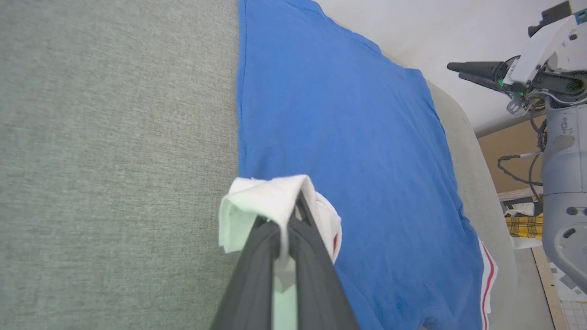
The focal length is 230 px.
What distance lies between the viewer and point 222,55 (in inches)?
7.35

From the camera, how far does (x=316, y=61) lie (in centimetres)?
25.2

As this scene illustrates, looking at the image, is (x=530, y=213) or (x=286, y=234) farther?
(x=530, y=213)

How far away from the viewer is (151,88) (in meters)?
0.146

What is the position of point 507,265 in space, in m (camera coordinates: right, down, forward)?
(0.400, 0.195, 0.400)

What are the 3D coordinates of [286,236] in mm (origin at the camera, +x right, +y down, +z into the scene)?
(-2, 26, 77)

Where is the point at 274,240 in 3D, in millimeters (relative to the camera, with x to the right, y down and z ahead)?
(-6, 26, 74)

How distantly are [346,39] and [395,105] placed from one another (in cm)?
12.0

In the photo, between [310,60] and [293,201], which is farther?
[310,60]

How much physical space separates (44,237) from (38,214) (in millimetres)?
11

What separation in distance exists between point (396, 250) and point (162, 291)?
0.638ft

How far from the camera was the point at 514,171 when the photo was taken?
76.7 centimetres

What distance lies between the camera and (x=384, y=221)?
21.9 centimetres

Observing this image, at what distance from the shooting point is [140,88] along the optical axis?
14.3 cm

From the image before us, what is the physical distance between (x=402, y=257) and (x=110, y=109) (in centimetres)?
26.1

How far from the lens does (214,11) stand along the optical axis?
201 mm

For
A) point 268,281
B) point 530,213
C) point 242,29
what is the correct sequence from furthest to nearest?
1. point 530,213
2. point 242,29
3. point 268,281

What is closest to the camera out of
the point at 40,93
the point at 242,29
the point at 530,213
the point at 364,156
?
the point at 40,93

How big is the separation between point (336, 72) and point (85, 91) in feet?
0.758

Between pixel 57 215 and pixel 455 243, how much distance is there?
363mm

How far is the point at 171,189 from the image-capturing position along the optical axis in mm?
136

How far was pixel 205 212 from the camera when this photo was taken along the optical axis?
0.143 metres

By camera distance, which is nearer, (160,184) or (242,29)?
(160,184)
